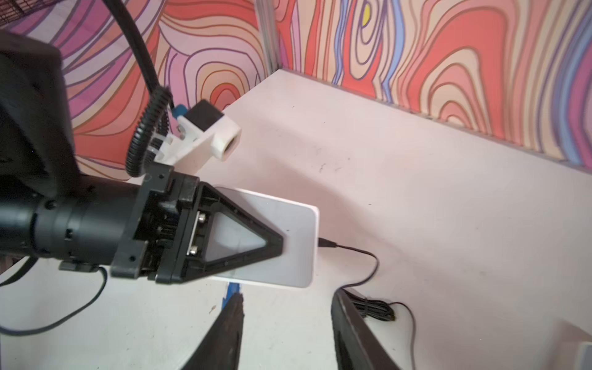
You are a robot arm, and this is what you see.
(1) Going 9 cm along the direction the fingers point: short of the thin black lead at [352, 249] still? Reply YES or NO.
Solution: YES
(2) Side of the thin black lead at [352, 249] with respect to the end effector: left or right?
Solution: right
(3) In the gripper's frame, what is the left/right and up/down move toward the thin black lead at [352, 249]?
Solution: 9.6 cm to the right and 11.3 cm down
